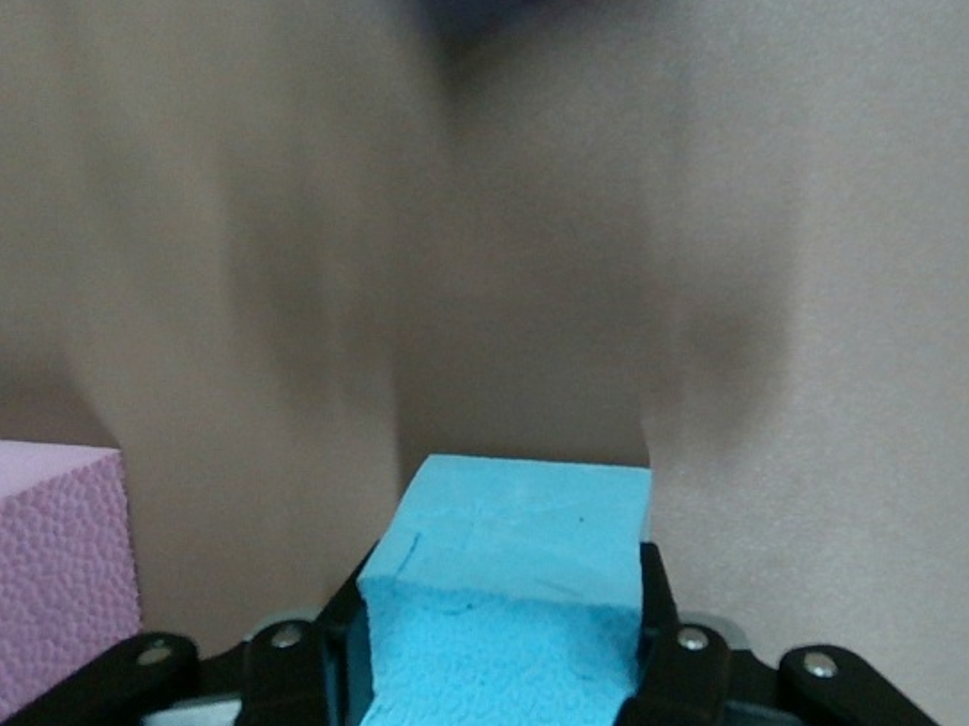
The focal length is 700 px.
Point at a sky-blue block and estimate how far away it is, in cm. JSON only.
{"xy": [499, 582], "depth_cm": 13.0}
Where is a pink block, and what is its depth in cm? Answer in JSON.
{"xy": [58, 567], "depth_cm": 18.4}
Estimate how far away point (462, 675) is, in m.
0.129
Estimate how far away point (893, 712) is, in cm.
9.7
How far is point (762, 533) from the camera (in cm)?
17.9
